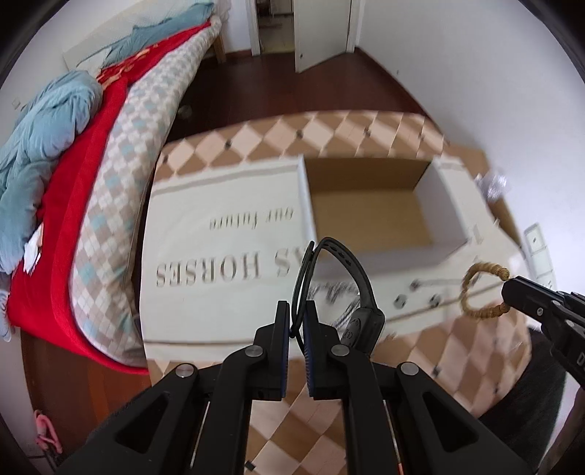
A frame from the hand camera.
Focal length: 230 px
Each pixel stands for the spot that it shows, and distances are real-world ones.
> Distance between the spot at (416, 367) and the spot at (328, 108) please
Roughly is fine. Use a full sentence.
A string stretched from the spot at (416, 367) to the spot at (328, 108) would measure 127 cm.
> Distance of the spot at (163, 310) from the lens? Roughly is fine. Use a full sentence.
Looking through the camera, the spot at (163, 310) is about 24 cm away.
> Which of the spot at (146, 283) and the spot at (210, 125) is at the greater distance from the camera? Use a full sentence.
Of the spot at (146, 283) and the spot at (210, 125), the one sitting further away is the spot at (210, 125).
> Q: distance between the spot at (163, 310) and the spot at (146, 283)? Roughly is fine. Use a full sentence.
Measured point to point, the spot at (163, 310) and the spot at (146, 283) are 5 cm apart.
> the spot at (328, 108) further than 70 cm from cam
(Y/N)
Y
